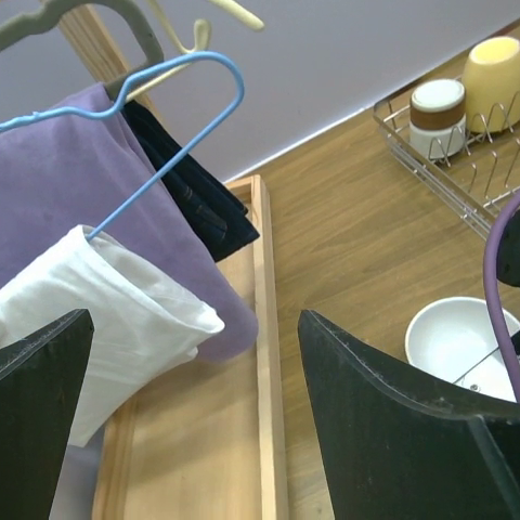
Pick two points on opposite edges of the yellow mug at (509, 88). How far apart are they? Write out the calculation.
Actual span ~ 11.8 cm
Opposite edges: (503, 35), (514, 124)
Apparent span = sqrt((514 - 503)**2 + (124 - 35)**2) = 90 px
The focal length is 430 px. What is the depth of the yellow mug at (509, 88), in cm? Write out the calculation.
Distance = focal length * actual span / apparent span = 430 * 11.8 / 90 = 56.4 cm
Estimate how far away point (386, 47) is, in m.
0.71
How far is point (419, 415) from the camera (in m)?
0.06
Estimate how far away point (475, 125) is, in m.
0.61
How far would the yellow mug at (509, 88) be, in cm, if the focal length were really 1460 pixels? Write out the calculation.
Distance = focal length * actual span / apparent span = 1460 * 11.8 / 90 = 191.4 cm
